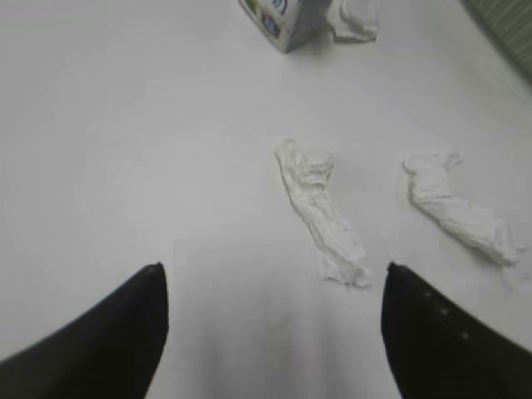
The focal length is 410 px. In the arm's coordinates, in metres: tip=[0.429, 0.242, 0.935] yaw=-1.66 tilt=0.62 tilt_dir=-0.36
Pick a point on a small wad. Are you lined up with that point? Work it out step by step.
Small wad: pixel (353, 18)
Where the gripper would land, going straight down: (226, 291)
Offset right in the image ≈ 0.095 m
Offset up in the image ≈ 0.217 m
Image right, in the arm's axes = (cos(yaw), sin(yaw)) = (cos(-1.66), sin(-1.66)) = (-0.089, -0.996)
Image up, in the arm's axes = (-sin(yaw), cos(yaw)) = (0.996, -0.089)
Move = offset right · image right + offset up · image up = 0.095 · (-0.089, -0.996) + 0.217 · (0.996, -0.089) = (0.208, -0.114) m
Goal = tip + move = (0.429, 0.242) + (0.208, -0.114) = (0.637, 0.128) m
Length of the move = √(0.208² + (-0.114)²) = 0.237 m
Lined up (within 0.02 m)? 0.237 ≥ 0.02, so no
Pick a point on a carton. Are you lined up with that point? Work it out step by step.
Carton: pixel (279, 18)
Where the gripper would land, going straight down: (226, 291)
Offset right in the image ≈ 0.030 m
Offset up in the image ≈ 0.199 m
Image right, in the arm's axes = (cos(yaw), sin(yaw)) = (cos(-1.66), sin(-1.66)) = (-0.089, -0.996)
Image up, in the arm's axes = (-sin(yaw), cos(yaw)) = (0.996, -0.089)
Move = offset right · image right + offset up · image up = 0.030 · (-0.089, -0.996) + 0.199 · (0.996, -0.089) = (0.196, -0.048) m
Goal = tip + move = (0.429, 0.242) + (0.196, -0.048) = (0.625, 0.194) m
Length of the move = √(0.196² + (-0.048)²) = 0.202 m
Lined up (within 0.02 m)? 0.202 ≥ 0.02, so no
